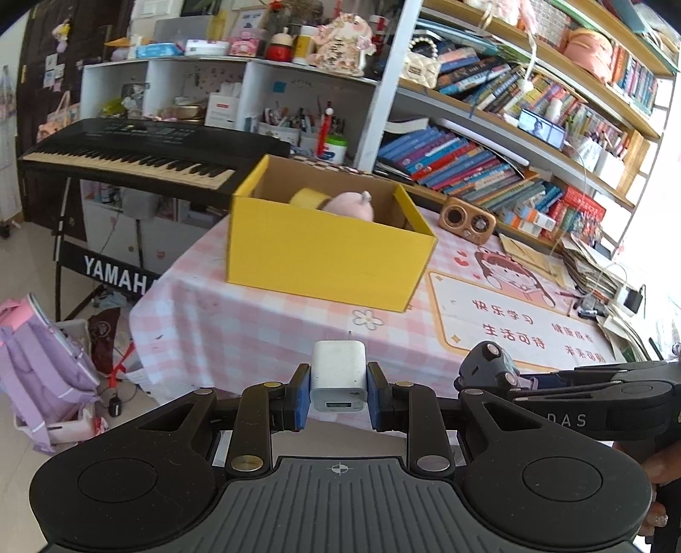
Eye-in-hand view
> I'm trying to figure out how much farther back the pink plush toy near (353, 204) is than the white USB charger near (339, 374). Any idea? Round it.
approx. 0.30 metres
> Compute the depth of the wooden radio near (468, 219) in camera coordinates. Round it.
approx. 0.72 metres
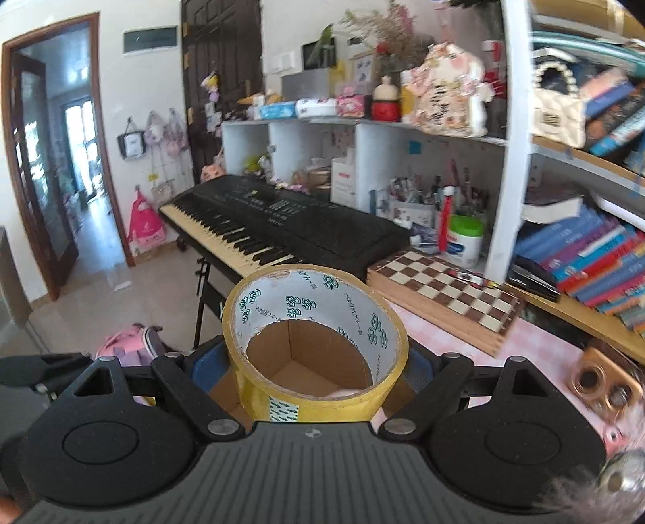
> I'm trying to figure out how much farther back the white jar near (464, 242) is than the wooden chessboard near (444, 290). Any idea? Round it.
approx. 0.11 metres
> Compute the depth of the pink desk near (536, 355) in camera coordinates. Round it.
approx. 0.39 metres
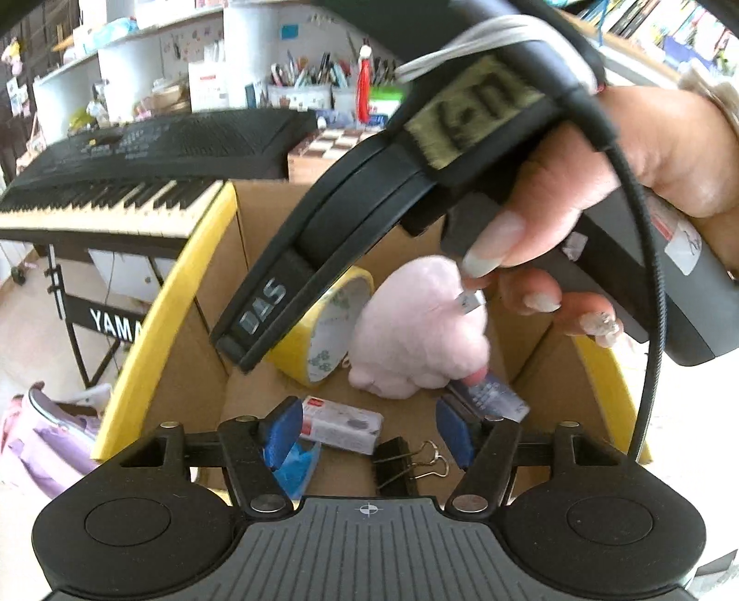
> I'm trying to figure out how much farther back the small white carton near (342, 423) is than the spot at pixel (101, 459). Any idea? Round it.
approx. 0.12 metres
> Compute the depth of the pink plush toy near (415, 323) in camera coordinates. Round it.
approx. 0.19 metres
